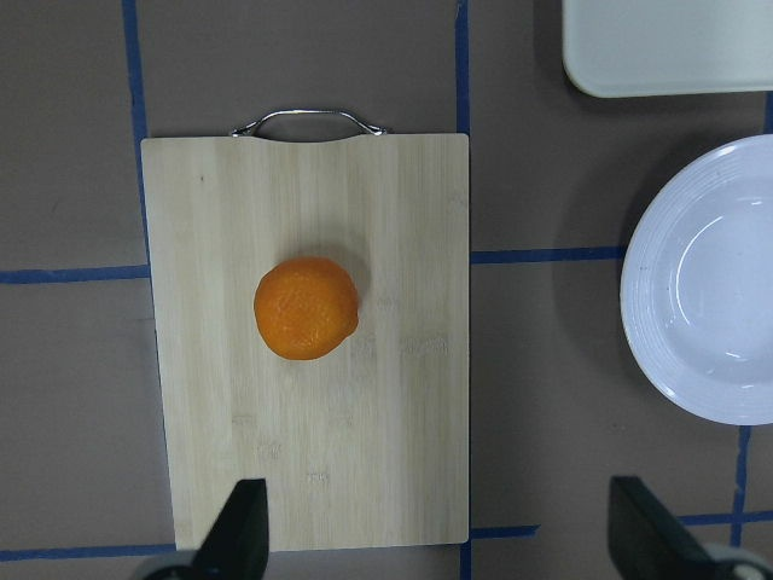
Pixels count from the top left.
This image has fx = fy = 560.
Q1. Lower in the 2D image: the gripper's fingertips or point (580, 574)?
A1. point (580, 574)

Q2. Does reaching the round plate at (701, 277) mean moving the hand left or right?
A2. right

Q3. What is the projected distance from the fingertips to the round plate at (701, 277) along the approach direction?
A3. approximately 29.1cm

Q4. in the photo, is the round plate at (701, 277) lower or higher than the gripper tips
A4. higher

